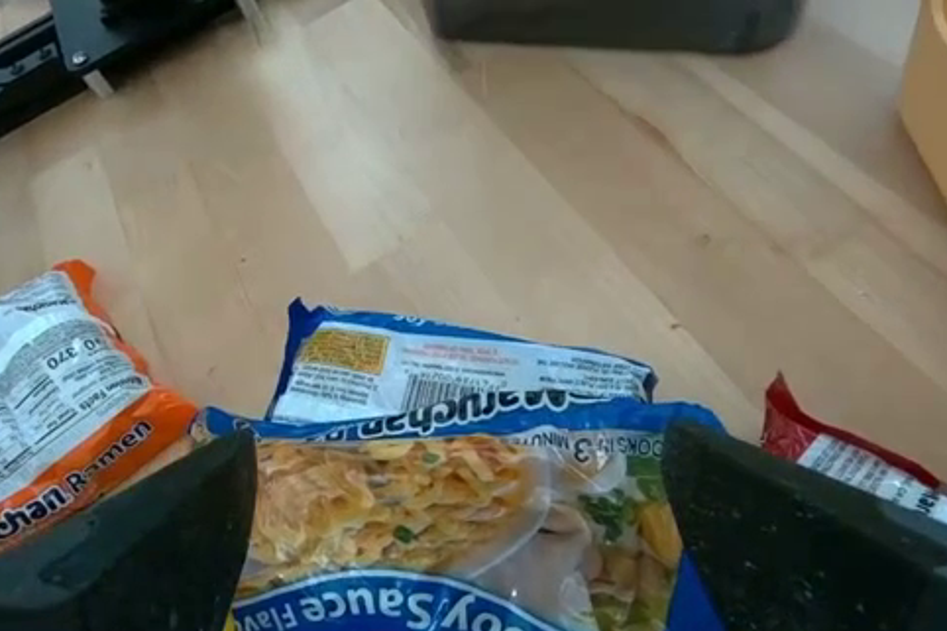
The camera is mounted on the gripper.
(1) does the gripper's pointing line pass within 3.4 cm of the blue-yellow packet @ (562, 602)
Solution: No.
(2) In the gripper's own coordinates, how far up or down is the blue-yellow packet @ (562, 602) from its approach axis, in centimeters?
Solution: 4.9 cm down.
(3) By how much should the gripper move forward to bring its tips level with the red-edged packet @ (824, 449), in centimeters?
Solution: About 6.2 cm.
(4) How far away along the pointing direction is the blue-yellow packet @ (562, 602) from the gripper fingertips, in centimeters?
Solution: About 2.0 cm.
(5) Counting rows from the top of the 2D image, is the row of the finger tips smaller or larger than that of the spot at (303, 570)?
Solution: Smaller.
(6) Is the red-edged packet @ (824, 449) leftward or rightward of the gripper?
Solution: Right.
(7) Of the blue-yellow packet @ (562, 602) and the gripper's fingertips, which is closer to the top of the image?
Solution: The gripper's fingertips.
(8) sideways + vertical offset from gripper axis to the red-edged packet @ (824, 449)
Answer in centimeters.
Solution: 11.0 cm right; 3.2 cm down.
